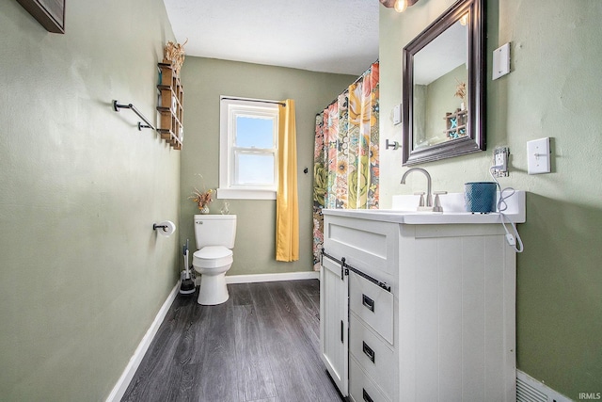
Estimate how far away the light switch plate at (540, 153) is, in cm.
96.9
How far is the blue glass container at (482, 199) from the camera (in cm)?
105.4
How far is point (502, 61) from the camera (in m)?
1.12
